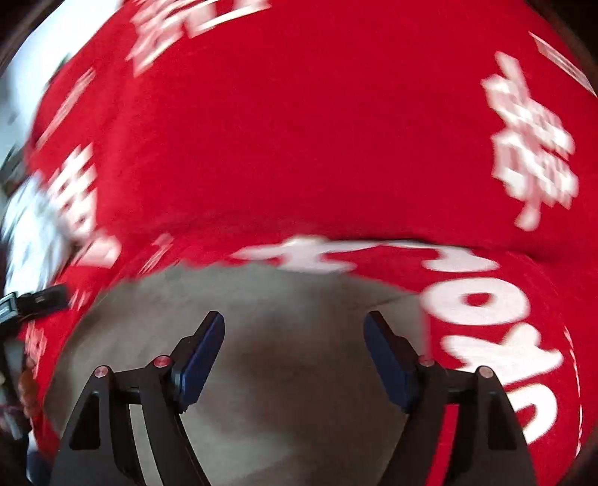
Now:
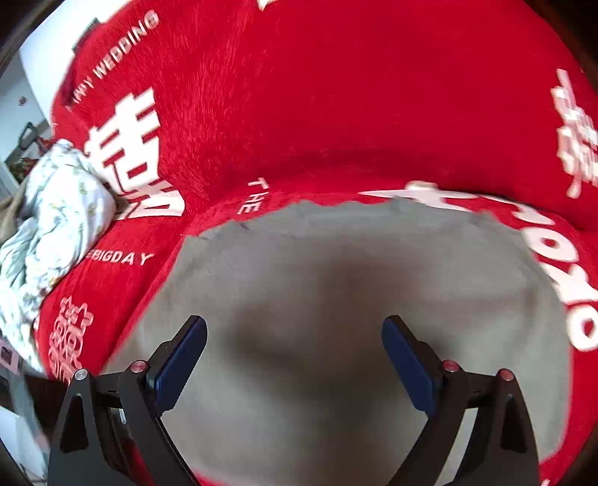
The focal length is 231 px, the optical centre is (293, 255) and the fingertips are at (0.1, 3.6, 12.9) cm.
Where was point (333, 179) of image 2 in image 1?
[210, 240]
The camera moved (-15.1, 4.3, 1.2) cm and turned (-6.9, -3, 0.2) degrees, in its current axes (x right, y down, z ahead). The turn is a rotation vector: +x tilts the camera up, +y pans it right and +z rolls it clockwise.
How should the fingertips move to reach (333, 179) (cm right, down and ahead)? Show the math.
Same point in image 1: (210, 240)
Lens distortion: small
With the camera's turn undone = (210, 240) rotated by (6.9, 3, -0.2) degrees = (222, 212)
Parallax in x = 222 - 333 = -111 px
Pixels from centre = 222 - 293 = -71 px
Depth = (focal length · move right - pixels from centre · move ahead) / parallax = (231 · (-15.1) - (-71) · 1.2) / (-111) = (-3488.1 - (-85.2)) / (-111) = -3402.9 / (-111) = 30.7 cm
Right of the camera ≈ 5.5 cm
Down from the camera ≈ -10.6 cm
From the fingertips = (right, down, depth) - fingertips = (5.5, -10.6, 30.7) - (0.1, 3.6, 12.9) = (5.4, -14.2, 17.8) cm
If I closed now, would that point be between the fingertips? no
